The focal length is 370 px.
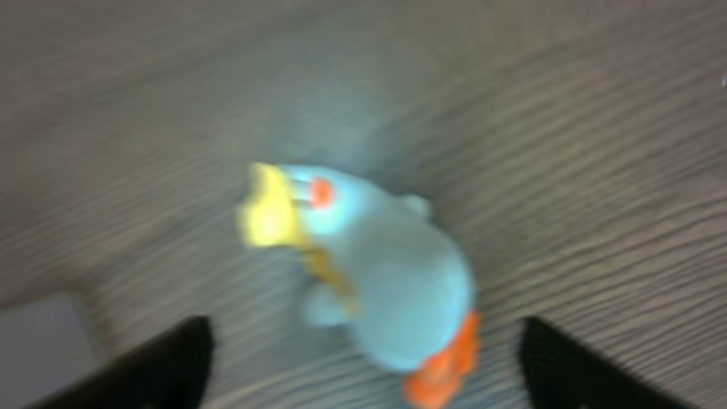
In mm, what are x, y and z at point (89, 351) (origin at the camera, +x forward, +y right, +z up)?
(226, -168, -92)

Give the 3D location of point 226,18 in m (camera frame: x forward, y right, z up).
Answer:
(0.233, -0.085, 0.117)

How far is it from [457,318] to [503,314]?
0.085 metres

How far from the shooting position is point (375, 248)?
17.3cm

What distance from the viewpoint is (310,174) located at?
0.194m

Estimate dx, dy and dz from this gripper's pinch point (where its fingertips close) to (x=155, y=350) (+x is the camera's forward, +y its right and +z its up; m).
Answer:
(-0.022, -0.041, 0.006)

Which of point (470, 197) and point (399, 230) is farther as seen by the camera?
point (470, 197)

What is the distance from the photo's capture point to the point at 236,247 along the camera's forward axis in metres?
0.235

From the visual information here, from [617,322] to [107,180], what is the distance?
0.341 metres

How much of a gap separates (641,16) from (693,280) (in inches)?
6.81

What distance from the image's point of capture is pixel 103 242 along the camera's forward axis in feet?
0.770

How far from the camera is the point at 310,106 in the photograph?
23.4 cm

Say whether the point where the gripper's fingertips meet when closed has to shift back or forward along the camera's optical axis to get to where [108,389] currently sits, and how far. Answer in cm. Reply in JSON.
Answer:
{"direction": "back", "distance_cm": 3.5}

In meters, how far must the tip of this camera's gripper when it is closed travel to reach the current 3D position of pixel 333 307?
0.082

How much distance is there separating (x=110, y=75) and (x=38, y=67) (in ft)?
0.152

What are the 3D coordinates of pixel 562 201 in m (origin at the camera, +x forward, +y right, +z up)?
(0.235, 0.130, 0.001)

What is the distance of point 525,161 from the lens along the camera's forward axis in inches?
9.24

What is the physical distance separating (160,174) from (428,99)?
177 millimetres

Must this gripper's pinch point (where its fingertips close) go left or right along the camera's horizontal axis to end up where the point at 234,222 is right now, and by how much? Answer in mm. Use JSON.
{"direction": "left", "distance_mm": 80}

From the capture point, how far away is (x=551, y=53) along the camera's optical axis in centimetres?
23.4

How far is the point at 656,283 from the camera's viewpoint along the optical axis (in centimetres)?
23.6

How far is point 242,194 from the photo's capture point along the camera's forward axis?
0.234m

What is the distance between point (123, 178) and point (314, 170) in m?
0.132

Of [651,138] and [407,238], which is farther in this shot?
[651,138]

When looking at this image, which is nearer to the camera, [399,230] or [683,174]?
[399,230]
